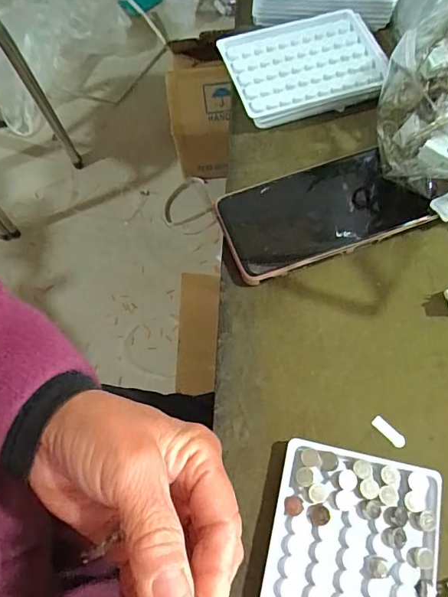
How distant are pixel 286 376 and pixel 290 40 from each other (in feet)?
0.972

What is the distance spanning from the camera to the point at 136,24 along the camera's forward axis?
1467 millimetres

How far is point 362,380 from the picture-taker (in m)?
0.306

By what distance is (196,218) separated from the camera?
121.9cm

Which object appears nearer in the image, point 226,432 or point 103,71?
point 226,432

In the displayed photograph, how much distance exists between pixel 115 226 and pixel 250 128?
0.921 metres

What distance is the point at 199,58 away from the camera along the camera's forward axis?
1.180 meters

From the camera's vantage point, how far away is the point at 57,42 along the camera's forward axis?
1379 mm

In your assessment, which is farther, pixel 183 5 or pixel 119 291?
pixel 183 5

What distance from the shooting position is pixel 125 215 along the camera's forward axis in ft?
4.136

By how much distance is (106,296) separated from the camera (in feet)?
3.783

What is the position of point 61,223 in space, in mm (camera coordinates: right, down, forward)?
(-435, -199, 1249)

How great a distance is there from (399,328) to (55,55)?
1.446m

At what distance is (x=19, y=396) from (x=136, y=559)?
0.331 ft

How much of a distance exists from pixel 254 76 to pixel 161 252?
84.2 cm

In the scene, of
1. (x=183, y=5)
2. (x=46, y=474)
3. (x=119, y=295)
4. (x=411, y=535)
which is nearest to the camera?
(x=46, y=474)

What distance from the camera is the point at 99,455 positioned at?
0.664 ft

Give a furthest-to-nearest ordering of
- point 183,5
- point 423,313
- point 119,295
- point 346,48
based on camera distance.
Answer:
point 183,5, point 119,295, point 346,48, point 423,313

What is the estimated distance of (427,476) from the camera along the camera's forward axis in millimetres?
268

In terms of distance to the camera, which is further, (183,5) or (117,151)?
(183,5)

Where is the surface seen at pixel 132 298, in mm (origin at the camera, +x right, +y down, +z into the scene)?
(-228, 2, 1155)

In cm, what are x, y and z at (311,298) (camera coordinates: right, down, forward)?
(6.4, 0.0, 33.4)

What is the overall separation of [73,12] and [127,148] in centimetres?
43.4
